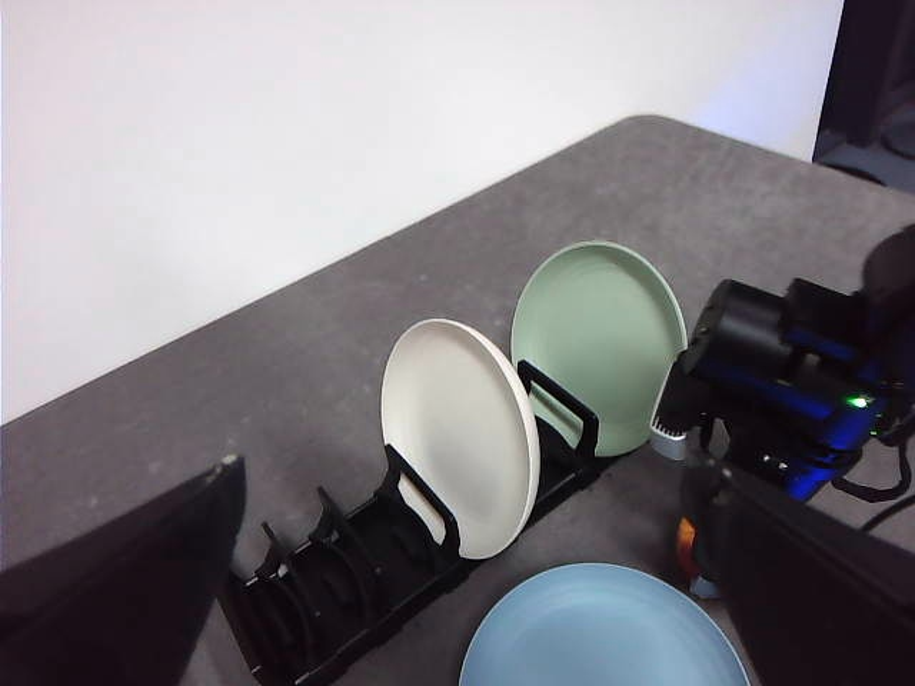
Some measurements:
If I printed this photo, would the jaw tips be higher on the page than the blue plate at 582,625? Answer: Yes.
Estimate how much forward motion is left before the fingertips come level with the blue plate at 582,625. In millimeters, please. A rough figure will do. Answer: 283 millimetres.
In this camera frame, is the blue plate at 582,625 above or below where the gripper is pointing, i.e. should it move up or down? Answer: Down.
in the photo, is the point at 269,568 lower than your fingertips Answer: Yes.
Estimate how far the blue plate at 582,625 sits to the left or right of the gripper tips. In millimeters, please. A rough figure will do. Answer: 89 millimetres right.
